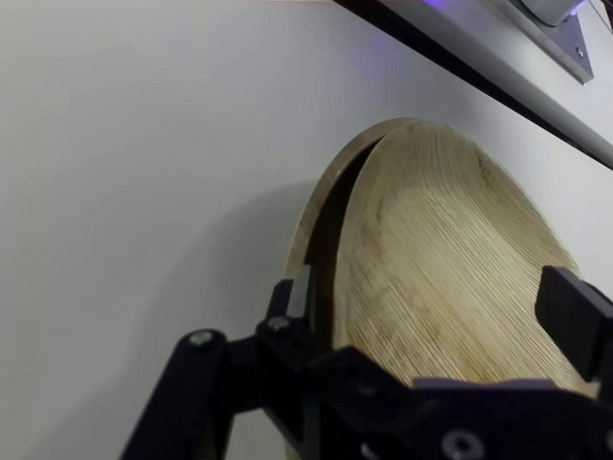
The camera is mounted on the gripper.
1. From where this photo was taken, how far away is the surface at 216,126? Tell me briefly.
Somewhere near 9.3 inches.
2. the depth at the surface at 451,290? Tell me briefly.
Somewhere near 9.6 inches.
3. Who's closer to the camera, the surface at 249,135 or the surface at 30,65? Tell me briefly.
The surface at 30,65 is closer.
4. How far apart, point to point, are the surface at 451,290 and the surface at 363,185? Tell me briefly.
Roughly 3.6 inches.
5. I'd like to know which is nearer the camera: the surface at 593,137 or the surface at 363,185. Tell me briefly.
Pretty sure it's the surface at 363,185.
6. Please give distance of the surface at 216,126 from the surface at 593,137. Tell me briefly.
Roughly 19.0 inches in a straight line.
